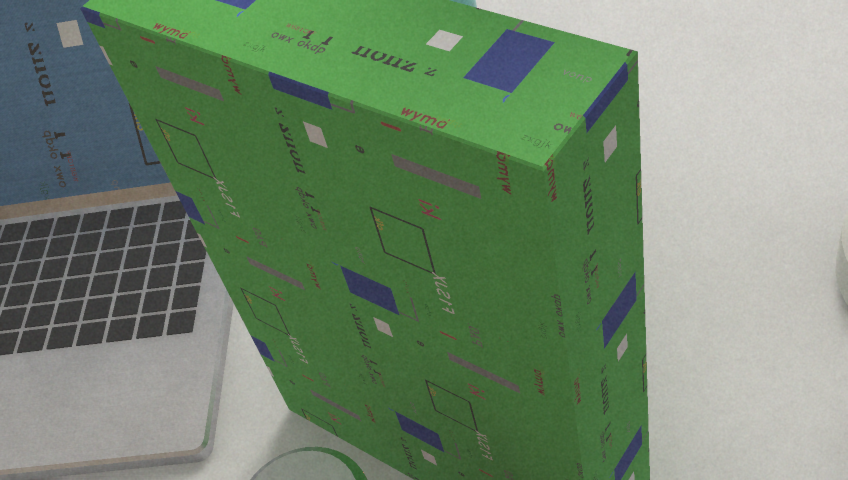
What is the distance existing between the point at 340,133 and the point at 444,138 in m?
0.046

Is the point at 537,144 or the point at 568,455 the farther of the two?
the point at 568,455

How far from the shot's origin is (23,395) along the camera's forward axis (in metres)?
0.599

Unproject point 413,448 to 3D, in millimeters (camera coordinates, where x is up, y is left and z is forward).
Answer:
(-101, 5, 496)

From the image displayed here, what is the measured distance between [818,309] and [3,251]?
51.0 cm

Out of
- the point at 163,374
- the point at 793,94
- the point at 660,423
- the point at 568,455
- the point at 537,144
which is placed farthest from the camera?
the point at 793,94

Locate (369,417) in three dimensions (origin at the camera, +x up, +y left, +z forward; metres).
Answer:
(-0.087, 0.027, 0.502)

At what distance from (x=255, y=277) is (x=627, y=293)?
17.3 centimetres

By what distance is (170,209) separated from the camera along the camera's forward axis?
2.227ft

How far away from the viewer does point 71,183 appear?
2.264ft

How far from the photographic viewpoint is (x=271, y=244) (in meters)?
0.420

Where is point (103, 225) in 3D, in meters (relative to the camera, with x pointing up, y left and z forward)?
(0.010, 0.213, 0.681)

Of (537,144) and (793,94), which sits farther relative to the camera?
(793,94)

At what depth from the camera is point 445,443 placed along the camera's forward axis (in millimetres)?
465

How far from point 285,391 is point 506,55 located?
0.297 metres

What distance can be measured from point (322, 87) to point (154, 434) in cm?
31.6

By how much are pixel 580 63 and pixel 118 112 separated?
17.53 inches

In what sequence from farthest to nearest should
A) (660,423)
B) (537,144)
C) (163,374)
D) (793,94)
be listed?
1. (793,94)
2. (163,374)
3. (660,423)
4. (537,144)

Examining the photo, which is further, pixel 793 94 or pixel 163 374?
pixel 793 94

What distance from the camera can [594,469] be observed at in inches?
16.19

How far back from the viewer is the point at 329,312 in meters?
0.435

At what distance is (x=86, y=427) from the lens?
57.5 centimetres

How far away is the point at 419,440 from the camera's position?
48.3 cm
